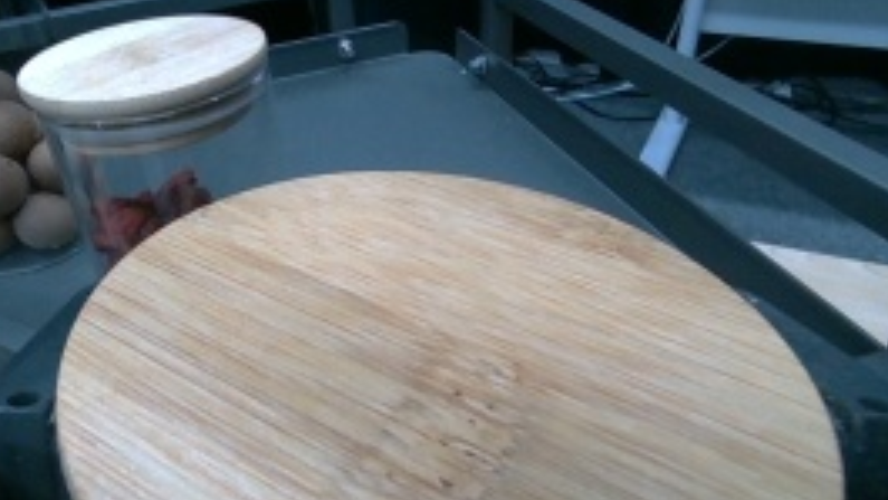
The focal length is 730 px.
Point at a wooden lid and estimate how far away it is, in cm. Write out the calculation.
Location: (129, 72)
Opposite edges: (23, 92), (266, 43)
Span in pixels = sqrt((266 - 23)^2 + (92 - 43)^2) = 248 px
Real span: about 6.3 cm
Distance = focal length * real span / span in pixels = 730 * 6.3 / 248 = 18.5 cm
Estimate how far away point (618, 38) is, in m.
0.257
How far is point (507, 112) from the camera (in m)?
0.341
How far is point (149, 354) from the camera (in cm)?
6.9
